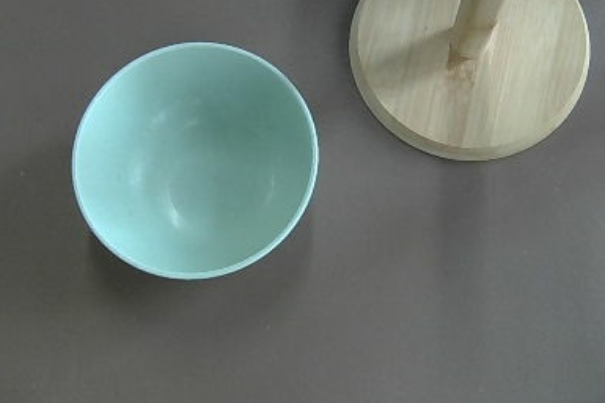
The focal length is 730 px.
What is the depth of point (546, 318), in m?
0.428
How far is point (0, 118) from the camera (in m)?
0.466
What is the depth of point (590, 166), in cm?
44.8
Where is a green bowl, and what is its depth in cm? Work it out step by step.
Pixel: (194, 159)
Opposite edges: (73, 160), (316, 160)
Size in the image = 316 - 73 = 243 px
Actual size ≈ 13.3 cm
Depth = focal length · actual size / size in the image = 730 · 13.3 / 243 = 40.0 cm
